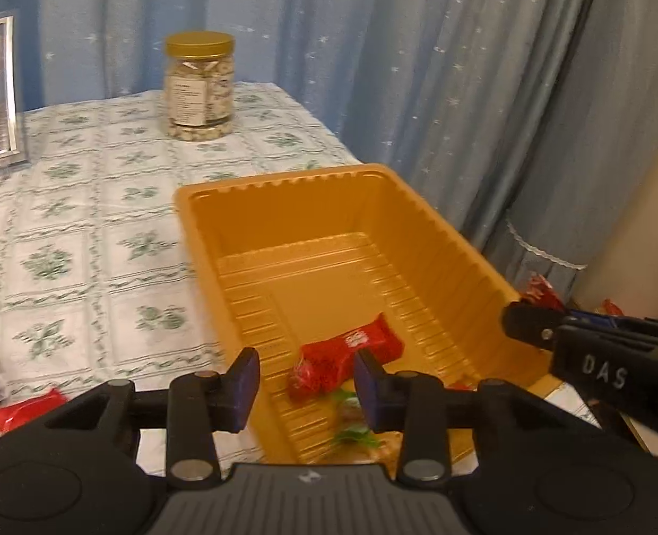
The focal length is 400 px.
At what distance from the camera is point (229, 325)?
22.0cm

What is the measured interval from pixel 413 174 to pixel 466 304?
1.051 metres

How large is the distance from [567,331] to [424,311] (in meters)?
0.217

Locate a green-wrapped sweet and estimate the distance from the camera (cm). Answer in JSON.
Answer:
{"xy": [354, 434], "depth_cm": 23.7}

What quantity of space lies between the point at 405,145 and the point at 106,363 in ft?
3.572

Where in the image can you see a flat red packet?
(27, 411)

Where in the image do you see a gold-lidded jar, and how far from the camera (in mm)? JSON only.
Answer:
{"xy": [200, 84], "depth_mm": 451}

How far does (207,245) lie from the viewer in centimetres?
31.9

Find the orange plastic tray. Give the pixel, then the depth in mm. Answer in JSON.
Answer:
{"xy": [441, 227], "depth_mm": 332}

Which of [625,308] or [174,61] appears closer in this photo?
[174,61]

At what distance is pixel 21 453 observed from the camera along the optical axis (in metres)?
0.051

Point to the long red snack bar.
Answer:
[362, 344]

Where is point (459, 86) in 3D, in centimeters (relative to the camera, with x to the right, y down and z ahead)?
(40.3, -54.8, 107.5)

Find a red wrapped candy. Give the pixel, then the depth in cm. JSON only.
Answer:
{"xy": [314, 376], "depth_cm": 25.8}

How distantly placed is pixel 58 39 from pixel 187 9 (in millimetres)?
263

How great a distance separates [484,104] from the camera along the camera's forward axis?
43.09 inches

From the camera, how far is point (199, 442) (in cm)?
6.8

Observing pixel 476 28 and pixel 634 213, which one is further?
pixel 634 213

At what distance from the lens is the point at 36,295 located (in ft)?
0.889

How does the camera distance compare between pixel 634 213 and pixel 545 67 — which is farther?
pixel 634 213

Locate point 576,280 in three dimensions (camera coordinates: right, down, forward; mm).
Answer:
(911, 51, 1256)

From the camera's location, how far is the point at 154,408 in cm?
8.7

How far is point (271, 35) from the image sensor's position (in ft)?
2.229
